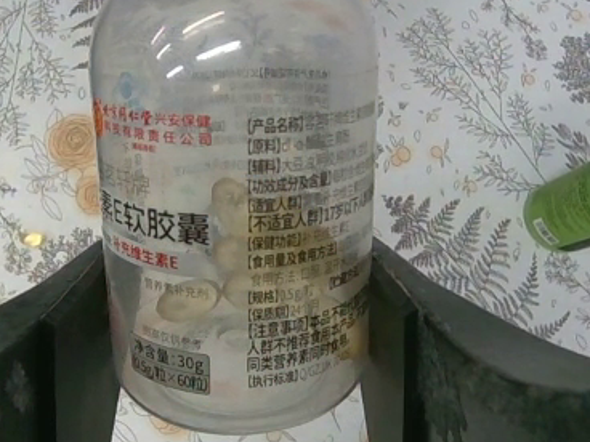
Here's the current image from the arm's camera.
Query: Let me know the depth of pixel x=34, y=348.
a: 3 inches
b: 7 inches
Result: a
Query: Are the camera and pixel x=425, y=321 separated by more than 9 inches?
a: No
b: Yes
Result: a
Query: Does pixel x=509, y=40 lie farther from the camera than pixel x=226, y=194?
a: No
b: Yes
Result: b
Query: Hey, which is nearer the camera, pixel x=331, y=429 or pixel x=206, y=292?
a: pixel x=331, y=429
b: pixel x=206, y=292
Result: b
